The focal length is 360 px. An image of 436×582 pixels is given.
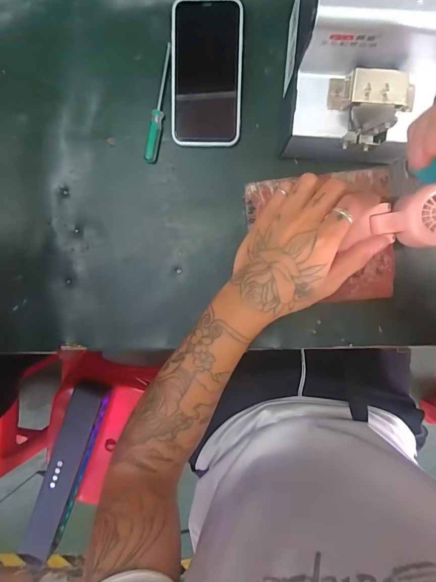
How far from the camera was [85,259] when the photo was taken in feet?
1.374

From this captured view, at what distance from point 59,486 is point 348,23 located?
2.719 feet

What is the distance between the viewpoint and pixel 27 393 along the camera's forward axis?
1117 mm

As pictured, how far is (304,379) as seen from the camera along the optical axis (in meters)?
0.545

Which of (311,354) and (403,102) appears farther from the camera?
(311,354)

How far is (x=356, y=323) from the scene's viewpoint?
411 millimetres

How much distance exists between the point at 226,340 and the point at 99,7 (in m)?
0.380

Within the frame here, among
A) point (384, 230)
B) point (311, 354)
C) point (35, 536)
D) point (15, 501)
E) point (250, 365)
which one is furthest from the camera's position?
point (15, 501)

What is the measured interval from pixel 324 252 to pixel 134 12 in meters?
0.330

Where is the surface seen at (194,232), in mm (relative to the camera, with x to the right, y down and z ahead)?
(-27, -68, 414)

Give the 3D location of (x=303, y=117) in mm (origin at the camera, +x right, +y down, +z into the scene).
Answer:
(76, -155, 319)

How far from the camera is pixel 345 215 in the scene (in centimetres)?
30.6

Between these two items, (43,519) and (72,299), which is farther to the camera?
(43,519)

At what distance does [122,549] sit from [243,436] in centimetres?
24.1

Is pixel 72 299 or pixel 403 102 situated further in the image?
pixel 72 299

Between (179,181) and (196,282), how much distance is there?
0.382 feet

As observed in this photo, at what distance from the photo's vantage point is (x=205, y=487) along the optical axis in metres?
0.523

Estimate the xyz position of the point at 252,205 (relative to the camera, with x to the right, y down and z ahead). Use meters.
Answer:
(0.035, -0.087, 0.366)

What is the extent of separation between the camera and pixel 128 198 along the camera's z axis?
0.412 metres

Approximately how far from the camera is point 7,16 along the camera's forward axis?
1.256ft

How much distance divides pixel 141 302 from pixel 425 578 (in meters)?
0.355

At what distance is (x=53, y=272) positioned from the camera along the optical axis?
42.1 centimetres

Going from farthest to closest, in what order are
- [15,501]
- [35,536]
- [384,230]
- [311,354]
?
1. [15,501]
2. [35,536]
3. [311,354]
4. [384,230]
